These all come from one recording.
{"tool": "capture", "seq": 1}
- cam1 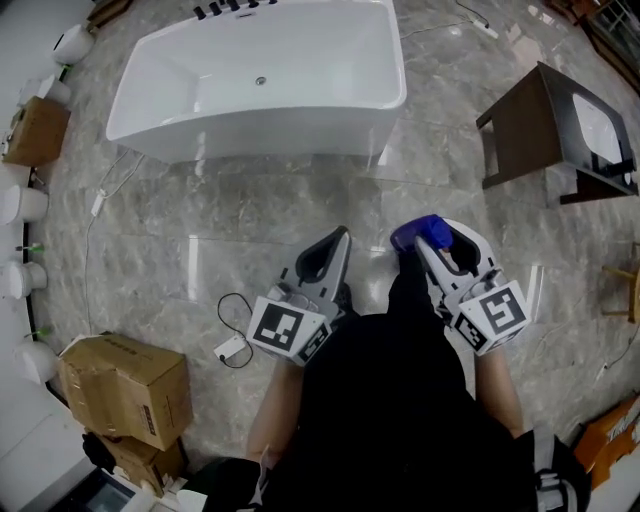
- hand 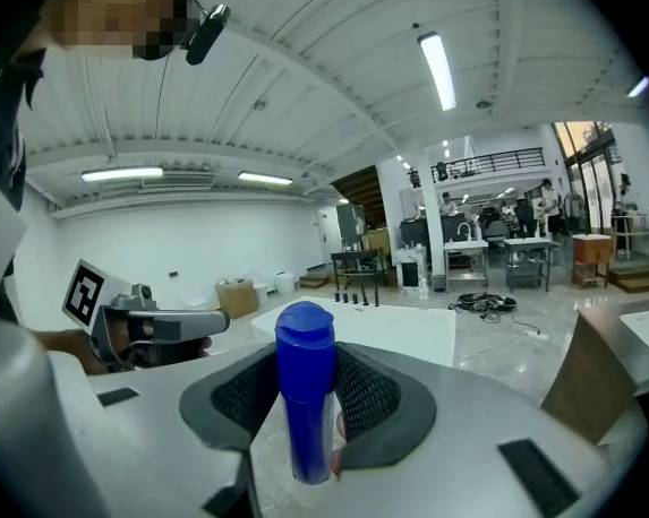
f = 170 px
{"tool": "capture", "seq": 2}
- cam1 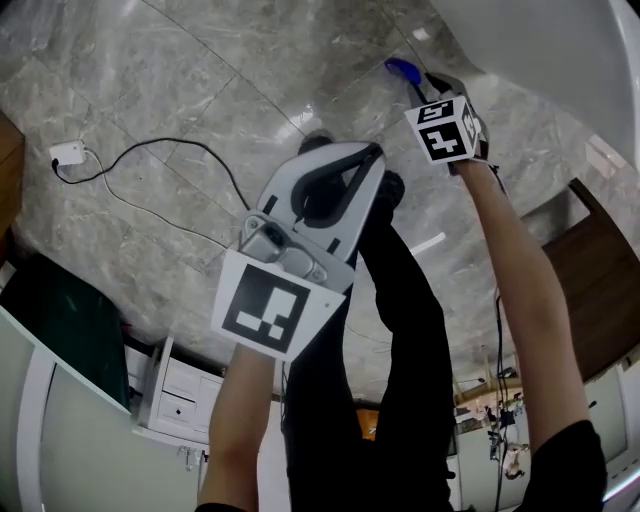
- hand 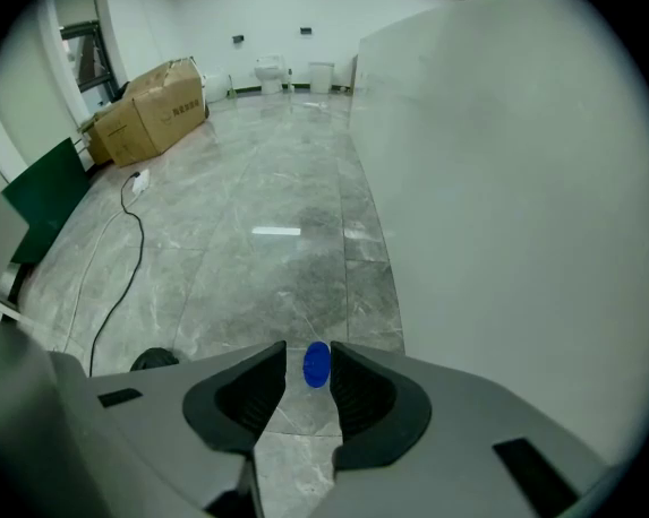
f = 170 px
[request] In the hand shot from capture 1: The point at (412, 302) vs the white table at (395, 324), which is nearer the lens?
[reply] white table at (395, 324)
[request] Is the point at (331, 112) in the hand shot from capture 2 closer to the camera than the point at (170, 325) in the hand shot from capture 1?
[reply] no
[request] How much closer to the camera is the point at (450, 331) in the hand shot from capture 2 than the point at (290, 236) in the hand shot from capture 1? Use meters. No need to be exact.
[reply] 4.8
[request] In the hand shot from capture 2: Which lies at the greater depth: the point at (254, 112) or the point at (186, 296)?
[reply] point at (254, 112)
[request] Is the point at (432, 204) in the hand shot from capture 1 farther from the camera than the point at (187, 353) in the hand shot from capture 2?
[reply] yes
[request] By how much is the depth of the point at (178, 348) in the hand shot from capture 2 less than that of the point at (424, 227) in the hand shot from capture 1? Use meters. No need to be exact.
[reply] 2.8
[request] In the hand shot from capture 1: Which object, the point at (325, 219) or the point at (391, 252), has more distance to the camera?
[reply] point at (325, 219)
